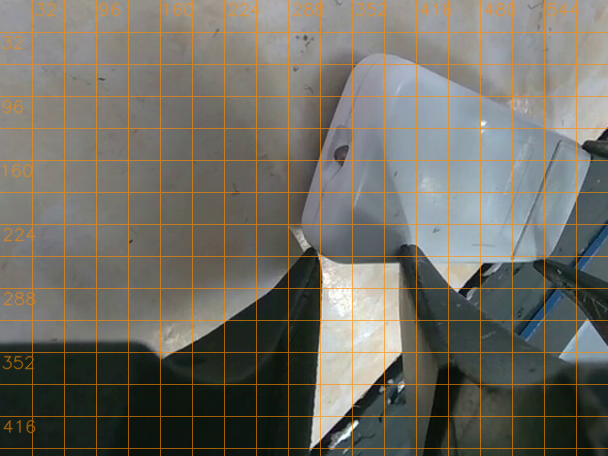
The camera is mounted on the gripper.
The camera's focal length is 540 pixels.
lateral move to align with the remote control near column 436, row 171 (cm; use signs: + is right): 2
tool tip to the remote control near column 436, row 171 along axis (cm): 2
